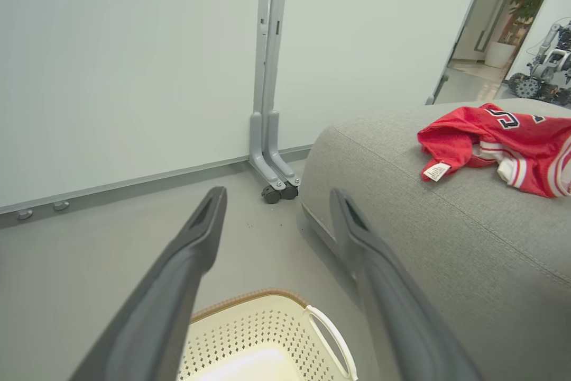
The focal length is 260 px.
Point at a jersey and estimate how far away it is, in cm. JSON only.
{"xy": [549, 151], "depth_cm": 36.3}
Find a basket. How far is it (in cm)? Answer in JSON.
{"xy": [255, 339], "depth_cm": 47.2}
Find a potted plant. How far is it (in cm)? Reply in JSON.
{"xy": [497, 51], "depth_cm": 362.3}
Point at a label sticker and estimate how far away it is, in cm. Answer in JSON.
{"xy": [438, 170], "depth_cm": 38.3}
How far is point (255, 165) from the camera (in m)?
0.874
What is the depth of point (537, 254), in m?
0.302
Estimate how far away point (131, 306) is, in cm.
6.0
